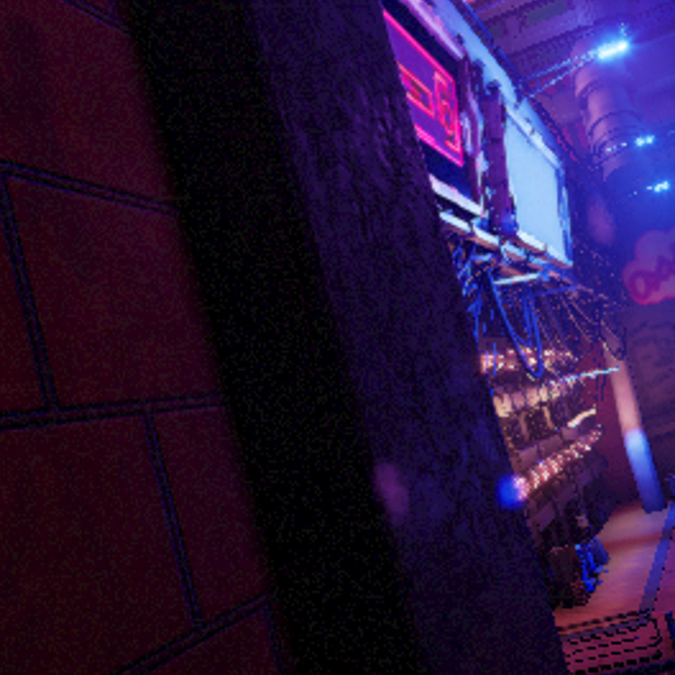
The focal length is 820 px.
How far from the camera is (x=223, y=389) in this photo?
2185 mm

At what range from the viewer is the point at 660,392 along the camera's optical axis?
141 ft

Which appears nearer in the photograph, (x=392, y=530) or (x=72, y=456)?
(x=72, y=456)

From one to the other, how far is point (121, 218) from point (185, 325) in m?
0.29

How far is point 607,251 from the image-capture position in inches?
1575

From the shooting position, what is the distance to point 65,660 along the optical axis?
1.54 meters

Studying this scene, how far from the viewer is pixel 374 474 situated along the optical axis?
2.05 meters

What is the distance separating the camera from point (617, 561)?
103 ft

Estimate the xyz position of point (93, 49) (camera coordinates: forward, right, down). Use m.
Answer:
(2.15, -0.56, -0.69)

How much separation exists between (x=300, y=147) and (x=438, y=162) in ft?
36.2

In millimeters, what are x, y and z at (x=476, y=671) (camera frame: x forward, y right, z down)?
(2242, 400, 928)

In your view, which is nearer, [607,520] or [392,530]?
[392,530]

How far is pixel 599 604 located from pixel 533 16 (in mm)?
44742

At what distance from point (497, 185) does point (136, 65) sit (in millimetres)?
14961

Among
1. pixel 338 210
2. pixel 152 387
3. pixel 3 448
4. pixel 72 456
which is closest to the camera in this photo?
pixel 3 448

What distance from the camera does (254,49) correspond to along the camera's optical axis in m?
2.18

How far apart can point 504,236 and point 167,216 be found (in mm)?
15186

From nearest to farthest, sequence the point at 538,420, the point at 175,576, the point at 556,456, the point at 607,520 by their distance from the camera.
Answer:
the point at 175,576 → the point at 556,456 → the point at 538,420 → the point at 607,520

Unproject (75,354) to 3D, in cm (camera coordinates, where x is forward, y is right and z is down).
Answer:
(178, -50, 3)

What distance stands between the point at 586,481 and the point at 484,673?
1578 inches

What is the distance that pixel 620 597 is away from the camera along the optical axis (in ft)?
86.1

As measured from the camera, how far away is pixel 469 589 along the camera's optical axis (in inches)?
93.2

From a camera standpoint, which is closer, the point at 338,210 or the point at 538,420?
the point at 338,210
